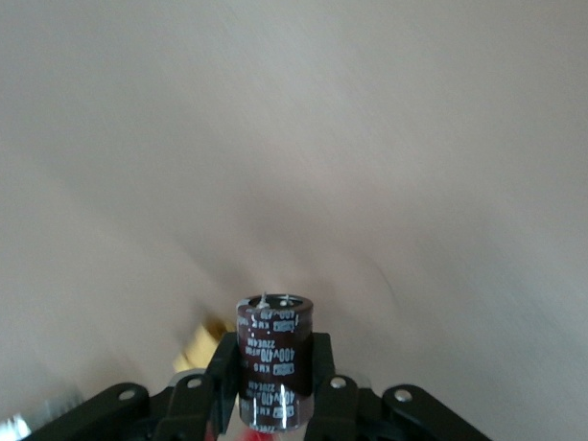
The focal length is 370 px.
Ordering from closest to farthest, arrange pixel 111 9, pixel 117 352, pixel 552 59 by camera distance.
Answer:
pixel 552 59 < pixel 111 9 < pixel 117 352

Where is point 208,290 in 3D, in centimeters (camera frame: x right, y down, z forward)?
(-5.2, 4.2, 22.5)

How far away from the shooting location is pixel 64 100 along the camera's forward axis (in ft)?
0.733

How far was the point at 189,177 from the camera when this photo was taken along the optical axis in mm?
217

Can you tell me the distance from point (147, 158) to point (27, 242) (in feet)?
0.341

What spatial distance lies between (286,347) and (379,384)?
11.0 centimetres

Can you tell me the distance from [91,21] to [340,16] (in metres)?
0.141

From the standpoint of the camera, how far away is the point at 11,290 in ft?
0.822

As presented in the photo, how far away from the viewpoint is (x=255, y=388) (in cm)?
13.5

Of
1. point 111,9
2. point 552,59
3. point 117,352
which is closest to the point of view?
point 552,59

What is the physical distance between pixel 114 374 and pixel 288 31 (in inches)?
9.42

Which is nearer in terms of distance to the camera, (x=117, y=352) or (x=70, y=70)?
(x=70, y=70)

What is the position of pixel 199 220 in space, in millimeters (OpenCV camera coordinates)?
(-55, 0, 220)

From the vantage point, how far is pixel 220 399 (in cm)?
12.4

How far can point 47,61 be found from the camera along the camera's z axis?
0.222 metres

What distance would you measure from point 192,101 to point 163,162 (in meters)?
0.039

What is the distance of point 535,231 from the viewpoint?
18.9cm

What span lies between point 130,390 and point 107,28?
0.198 m

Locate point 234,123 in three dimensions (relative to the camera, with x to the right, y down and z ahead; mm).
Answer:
(-33, -54, 208)

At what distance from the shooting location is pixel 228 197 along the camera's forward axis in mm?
214

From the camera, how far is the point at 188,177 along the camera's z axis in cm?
21.7

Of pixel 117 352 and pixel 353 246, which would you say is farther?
pixel 117 352

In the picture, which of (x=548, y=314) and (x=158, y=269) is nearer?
(x=548, y=314)
